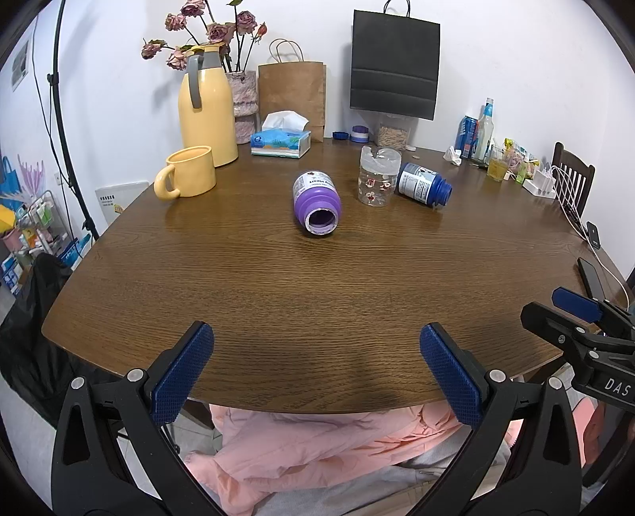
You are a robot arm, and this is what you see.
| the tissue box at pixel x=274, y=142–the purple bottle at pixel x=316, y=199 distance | 0.344 metres |
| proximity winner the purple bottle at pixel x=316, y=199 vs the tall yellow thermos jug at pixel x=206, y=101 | the purple bottle |
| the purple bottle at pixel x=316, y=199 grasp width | 0.059 metres |
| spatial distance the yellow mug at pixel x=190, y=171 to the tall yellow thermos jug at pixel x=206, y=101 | 0.184 metres |
